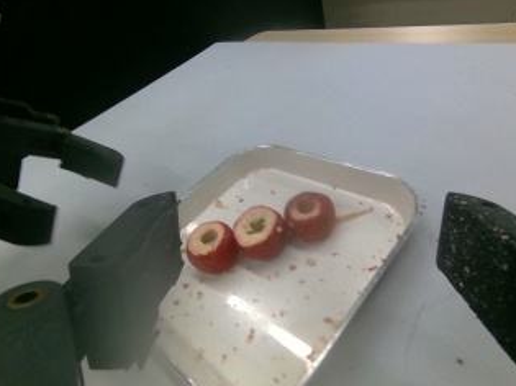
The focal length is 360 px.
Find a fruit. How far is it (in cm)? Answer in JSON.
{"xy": [258, 226], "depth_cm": 20.4}
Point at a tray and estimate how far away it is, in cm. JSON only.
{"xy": [254, 321], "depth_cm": 17.9}
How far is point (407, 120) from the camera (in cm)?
27.9
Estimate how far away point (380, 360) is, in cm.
15.1
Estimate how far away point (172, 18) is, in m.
1.05
